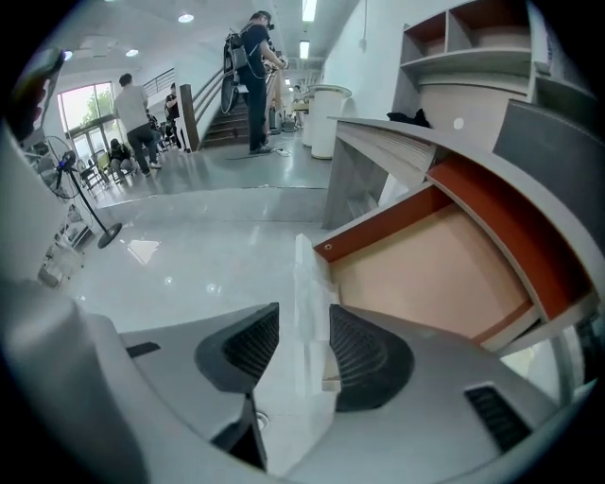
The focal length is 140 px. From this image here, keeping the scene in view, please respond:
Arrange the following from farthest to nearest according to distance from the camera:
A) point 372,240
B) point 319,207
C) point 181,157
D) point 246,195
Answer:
point 181,157, point 319,207, point 246,195, point 372,240

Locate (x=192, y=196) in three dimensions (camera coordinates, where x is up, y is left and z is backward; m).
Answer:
(0.309, 0.857, -0.888)

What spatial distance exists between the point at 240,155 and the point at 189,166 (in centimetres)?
68.2

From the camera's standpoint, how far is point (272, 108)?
281.3cm

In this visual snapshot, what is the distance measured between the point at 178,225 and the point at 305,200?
1.121 m

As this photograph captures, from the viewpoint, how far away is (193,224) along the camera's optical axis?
1019 mm

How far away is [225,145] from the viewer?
2.250 meters

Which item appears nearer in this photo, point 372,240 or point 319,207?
point 372,240

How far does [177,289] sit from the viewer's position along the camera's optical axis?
62.5cm

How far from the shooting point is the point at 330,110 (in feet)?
3.810

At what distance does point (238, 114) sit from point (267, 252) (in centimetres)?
343.1

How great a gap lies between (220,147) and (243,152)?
0.857m

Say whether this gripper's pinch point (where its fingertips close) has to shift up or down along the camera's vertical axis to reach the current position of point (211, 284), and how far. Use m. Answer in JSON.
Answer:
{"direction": "down", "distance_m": 0.210}

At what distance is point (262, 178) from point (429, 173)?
1105 mm

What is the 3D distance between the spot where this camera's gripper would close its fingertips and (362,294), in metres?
0.143

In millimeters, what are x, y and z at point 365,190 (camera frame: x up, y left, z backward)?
(296, -376, -843)

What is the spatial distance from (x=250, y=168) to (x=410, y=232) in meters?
1.391

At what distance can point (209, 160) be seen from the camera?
5.033 ft

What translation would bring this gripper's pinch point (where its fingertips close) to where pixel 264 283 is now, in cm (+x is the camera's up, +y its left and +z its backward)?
(-19.5, 21.8, -62.5)

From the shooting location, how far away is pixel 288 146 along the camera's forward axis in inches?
80.88

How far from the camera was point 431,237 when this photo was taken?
0.163 m

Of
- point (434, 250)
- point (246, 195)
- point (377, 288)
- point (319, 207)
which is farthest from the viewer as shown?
point (319, 207)

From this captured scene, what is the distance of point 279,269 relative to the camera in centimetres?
79.9

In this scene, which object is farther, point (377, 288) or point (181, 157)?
point (181, 157)

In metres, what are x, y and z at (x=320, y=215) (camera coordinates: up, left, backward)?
(0.172, -0.117, -1.095)

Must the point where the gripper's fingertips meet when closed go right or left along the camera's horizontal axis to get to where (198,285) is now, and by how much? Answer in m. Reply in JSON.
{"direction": "left", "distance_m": 0.603}
